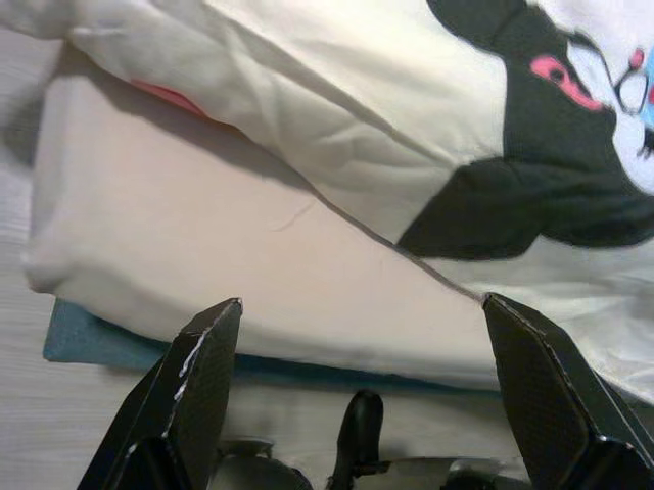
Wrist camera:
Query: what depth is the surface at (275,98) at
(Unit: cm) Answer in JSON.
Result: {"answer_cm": 19.6}
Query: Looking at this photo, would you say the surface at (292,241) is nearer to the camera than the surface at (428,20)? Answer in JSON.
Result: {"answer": false}
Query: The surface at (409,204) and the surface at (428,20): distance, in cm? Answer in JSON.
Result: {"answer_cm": 9.5}
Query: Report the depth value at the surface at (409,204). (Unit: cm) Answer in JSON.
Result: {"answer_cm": 24.1}
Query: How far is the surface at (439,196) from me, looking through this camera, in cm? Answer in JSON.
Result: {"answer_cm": 23.0}
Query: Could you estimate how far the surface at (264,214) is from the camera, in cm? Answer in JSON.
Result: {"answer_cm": 24.2}
